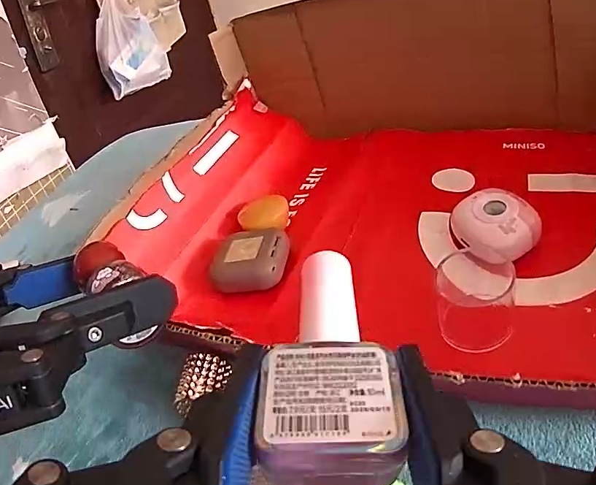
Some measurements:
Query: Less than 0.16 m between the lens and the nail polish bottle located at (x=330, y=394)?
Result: Yes.
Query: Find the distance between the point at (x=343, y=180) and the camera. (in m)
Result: About 0.352 m.
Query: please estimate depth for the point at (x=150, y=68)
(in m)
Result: About 1.081 m.
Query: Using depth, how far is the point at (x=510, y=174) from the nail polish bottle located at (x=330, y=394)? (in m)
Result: About 0.267 m.
